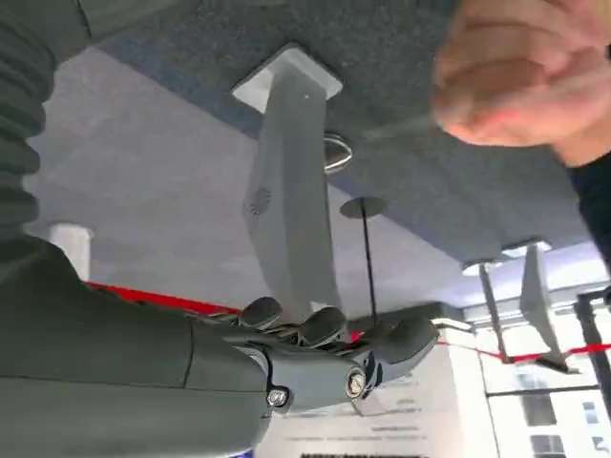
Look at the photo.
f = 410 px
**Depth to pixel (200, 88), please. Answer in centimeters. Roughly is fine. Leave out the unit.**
162

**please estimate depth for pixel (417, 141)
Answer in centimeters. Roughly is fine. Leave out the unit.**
196

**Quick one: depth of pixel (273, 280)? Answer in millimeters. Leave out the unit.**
1196

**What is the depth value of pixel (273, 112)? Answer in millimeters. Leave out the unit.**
1465

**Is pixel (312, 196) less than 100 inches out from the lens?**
yes

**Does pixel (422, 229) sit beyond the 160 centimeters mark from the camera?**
yes

